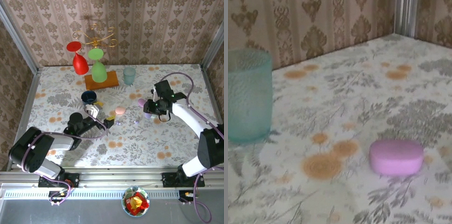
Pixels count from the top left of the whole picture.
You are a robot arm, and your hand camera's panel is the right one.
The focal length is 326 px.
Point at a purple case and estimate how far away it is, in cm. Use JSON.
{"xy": [397, 157], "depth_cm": 33.8}
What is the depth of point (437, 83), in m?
0.571
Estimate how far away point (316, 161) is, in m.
0.368
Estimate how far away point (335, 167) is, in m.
0.361
